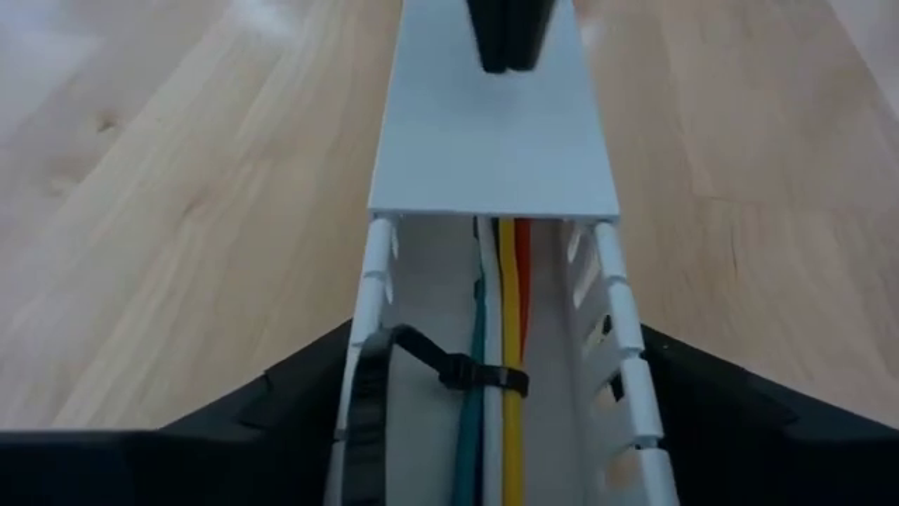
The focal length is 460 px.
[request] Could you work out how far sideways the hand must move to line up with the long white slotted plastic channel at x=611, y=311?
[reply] Right by 2.1 cm.
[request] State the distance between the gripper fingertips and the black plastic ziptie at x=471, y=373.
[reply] 1.0 cm.
